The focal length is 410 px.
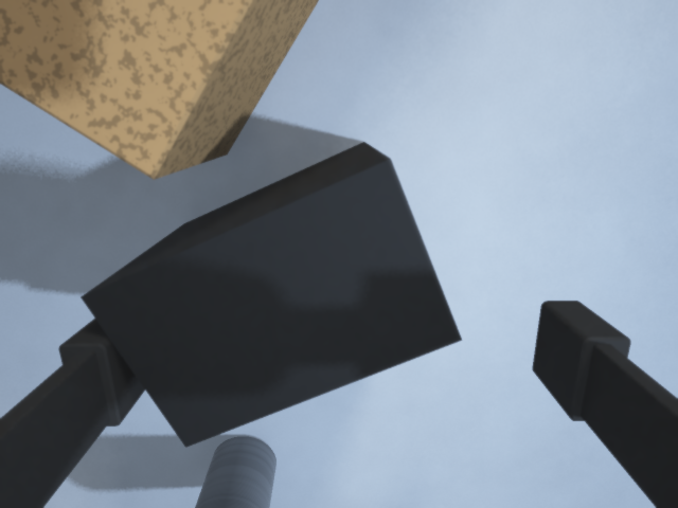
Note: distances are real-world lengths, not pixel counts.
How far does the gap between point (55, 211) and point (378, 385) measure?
145 millimetres

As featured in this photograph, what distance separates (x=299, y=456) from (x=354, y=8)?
0.184 meters

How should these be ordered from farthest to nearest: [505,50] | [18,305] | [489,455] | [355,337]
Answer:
[489,455]
[18,305]
[505,50]
[355,337]

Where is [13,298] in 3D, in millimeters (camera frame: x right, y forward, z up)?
(-129, 164, -18)

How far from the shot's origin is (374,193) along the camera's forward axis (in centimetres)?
8.5

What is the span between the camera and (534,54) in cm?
14.0

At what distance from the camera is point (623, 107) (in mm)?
146

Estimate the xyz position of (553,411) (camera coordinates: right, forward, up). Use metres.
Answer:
(0.097, 0.186, -0.071)

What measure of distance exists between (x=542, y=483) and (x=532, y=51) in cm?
19.1

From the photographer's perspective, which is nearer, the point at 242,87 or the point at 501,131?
the point at 242,87

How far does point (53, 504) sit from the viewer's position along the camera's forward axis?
197 mm

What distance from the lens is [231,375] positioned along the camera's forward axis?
0.322 ft

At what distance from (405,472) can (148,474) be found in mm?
120

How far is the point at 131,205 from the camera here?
0.154 meters

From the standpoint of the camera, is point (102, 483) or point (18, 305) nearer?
point (18, 305)

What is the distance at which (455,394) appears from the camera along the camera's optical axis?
7.17 inches

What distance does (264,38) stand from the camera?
0.328 ft
